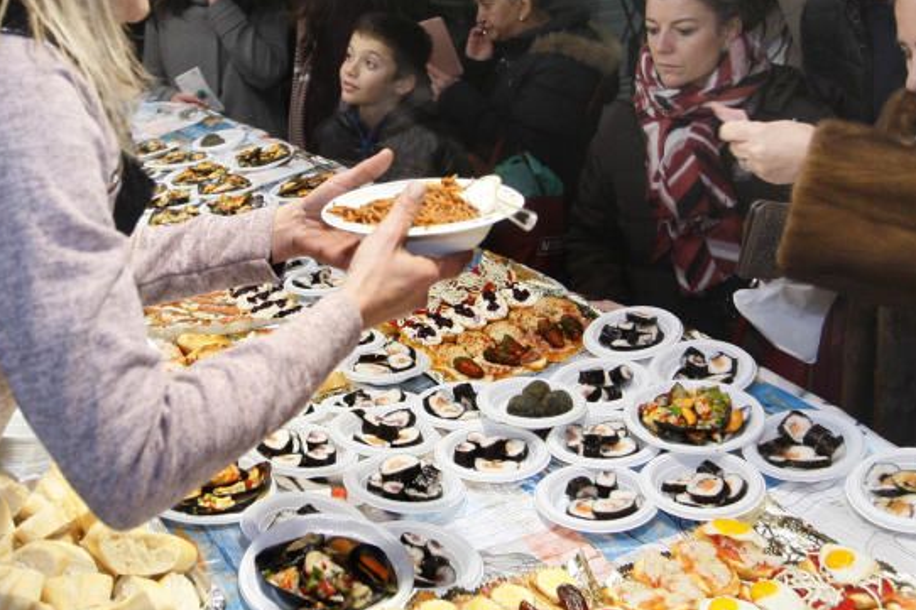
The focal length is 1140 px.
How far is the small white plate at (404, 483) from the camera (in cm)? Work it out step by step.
Opposite edges: (342, 479), (465, 491)
Actual size: about 20.4 cm
Size in the image = sqrt((465 - 342)^2 + (491 - 479)^2) = 124 px
Depth = focal length * actual size / size in the image = 1140 * 20.4 / 124 = 187.5 cm
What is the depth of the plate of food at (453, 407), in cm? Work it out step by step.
Opposite edges: (419, 406), (478, 406)
Actual size: about 11.5 cm
Size in the image = 478 - 419 = 59 px
Depth = focal length * actual size / size in the image = 1140 * 11.5 / 59 = 222.2 cm
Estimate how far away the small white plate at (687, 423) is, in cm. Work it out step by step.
Opposite edges: (628, 411), (762, 424)
Actual size: about 24.2 cm
Size in the image = sqrt((762 - 628)^2 + (424 - 411)^2) = 135 px
Depth = focal length * actual size / size in the image = 1140 * 24.2 / 135 = 204.4 cm
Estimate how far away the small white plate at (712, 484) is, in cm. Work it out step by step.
Opposite edges: (645, 488), (766, 486)
Actual size: about 20.1 cm
Size in the image = sqrt((766 - 645)^2 + (488 - 486)^2) = 121 px
Depth = focal length * actual size / size in the image = 1140 * 20.1 / 121 = 189.4 cm
